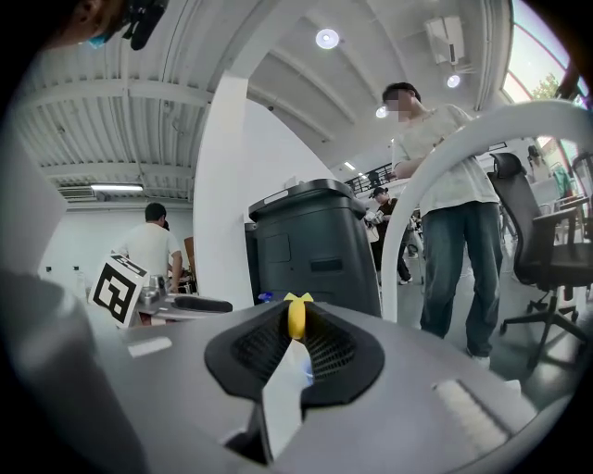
viewer distance to the surface at (x=296, y=136): 2.68 meters
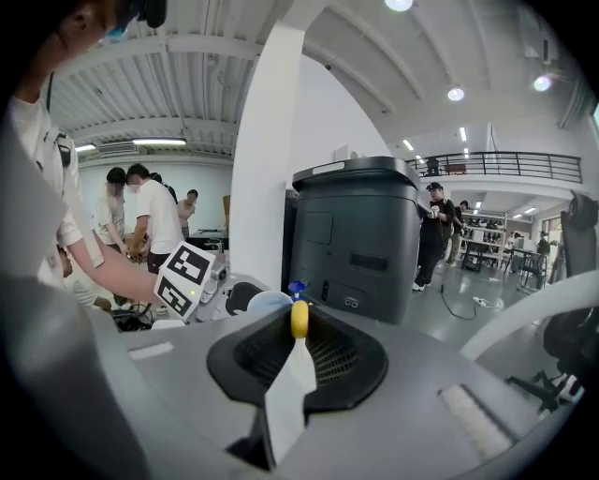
viewer distance to the surface at (x=190, y=127): 1.75 meters
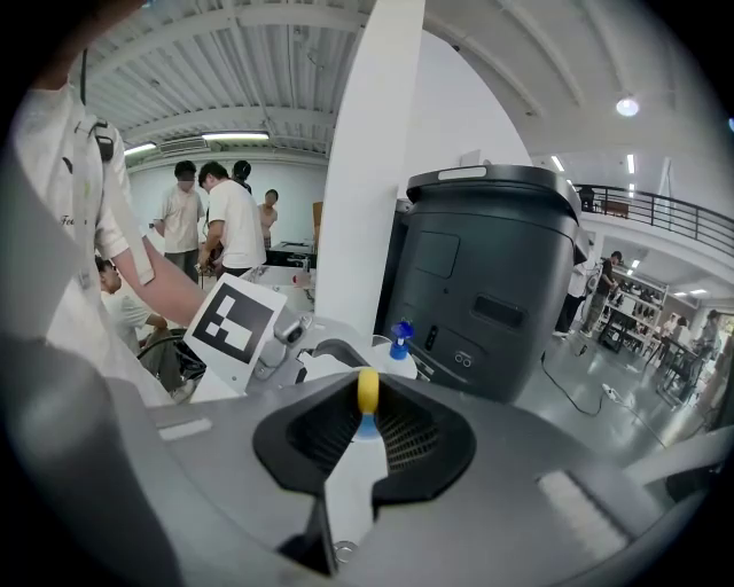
viewer distance to the surface at (x=345, y=244): 0.56 meters
